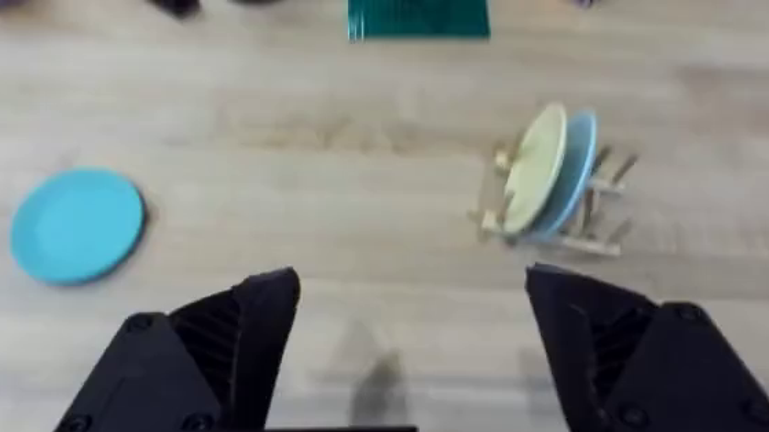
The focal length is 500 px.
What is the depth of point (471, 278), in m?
0.461
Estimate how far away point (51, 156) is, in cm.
49.0
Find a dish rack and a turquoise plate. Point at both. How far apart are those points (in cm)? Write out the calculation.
Dish rack: pixel (581, 227), depth ≈ 48.3 cm
Turquoise plate: pixel (79, 223), depth ≈ 46.0 cm
Gap in the image plane ≈ 46.7 cm
Depth gap = 48.3 − 46.0 = 2.3 cm
Distance = √(gap in the image plane² + depth gap²) = √(46.7² + 2.3²) = 46.8 cm
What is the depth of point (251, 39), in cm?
55.6
